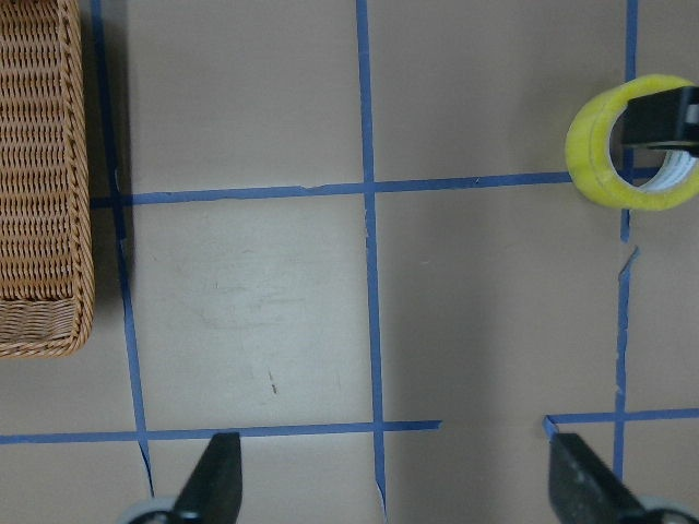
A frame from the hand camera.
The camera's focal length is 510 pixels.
1. in this photo, which way does the yellow tape roll near column 595, row 177 have to slide to end up at the yellow basket near column 47, row 278: right or left? Answer in JSON.
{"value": "left"}
2. In which vertical direction, as seen in the image, should the gripper move to get closer to the yellow tape roll near column 595, row 177? Answer in JSON.
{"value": "up"}
3. Up or down in the image: which way must the yellow basket near column 47, row 278 move to reach the yellow tape roll near column 595, row 177? Answer in JSON.
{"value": "up"}
